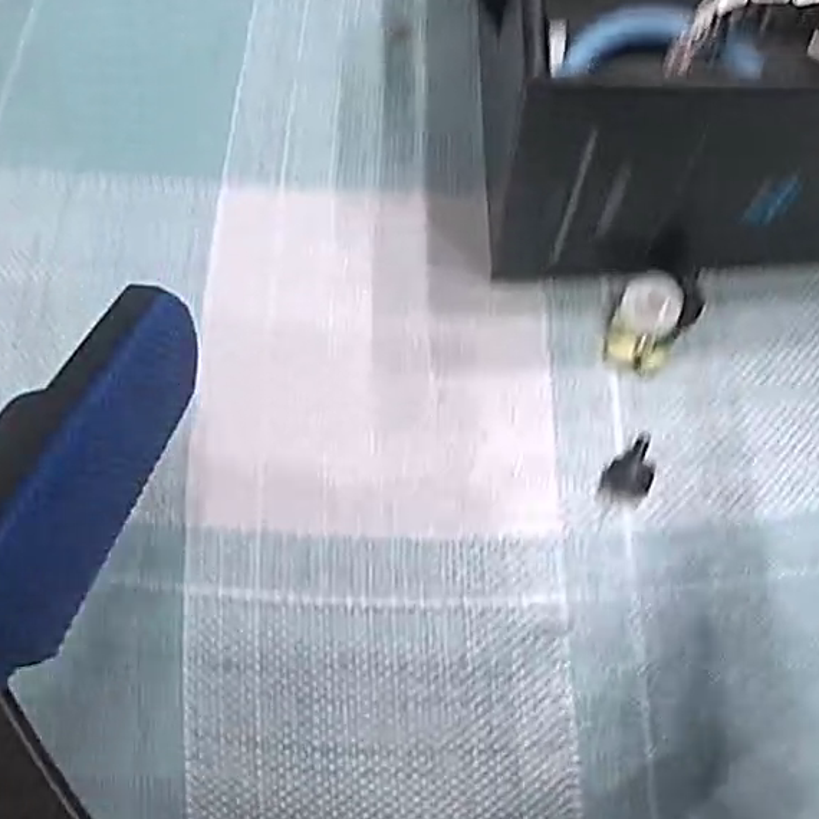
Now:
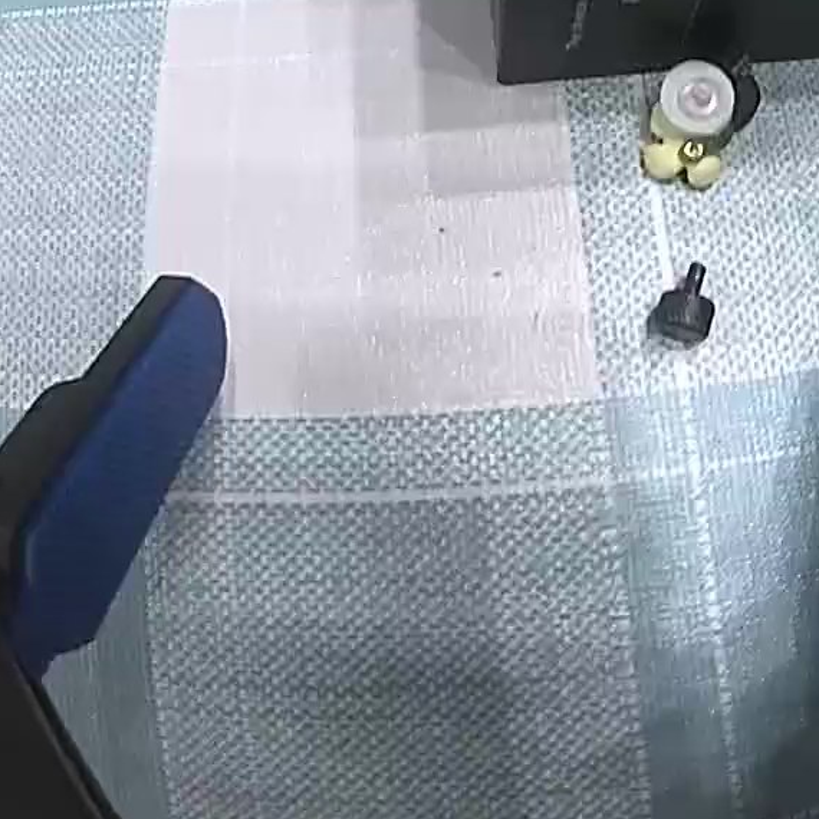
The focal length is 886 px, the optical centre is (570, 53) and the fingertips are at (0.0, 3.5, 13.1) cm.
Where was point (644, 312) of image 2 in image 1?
[599, 470]
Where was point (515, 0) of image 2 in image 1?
[509, 221]
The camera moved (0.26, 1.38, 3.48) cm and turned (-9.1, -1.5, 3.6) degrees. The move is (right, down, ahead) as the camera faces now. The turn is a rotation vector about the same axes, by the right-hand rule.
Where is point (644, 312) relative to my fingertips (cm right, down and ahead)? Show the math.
In image 1: (599, 470)
Lens distortion: too large to triangulate
Depth ≈ 13.0 cm
Right of the camera = (x − centre x) × depth / focal length = (644 − 570) × 13.0 / 886 = 1.1 cm
Down from the camera = (y − centre y) × depth / focal length = (312 − 53) × 13.0 / 886 = 3.8 cm
From the fingertips = (right, down, depth) − fingertips = (1.1, 3.8, 13.0) − (0.0, 3.5, 13.1) = (1.1, 0.3, -0.1) cm
Between the fingers? yes
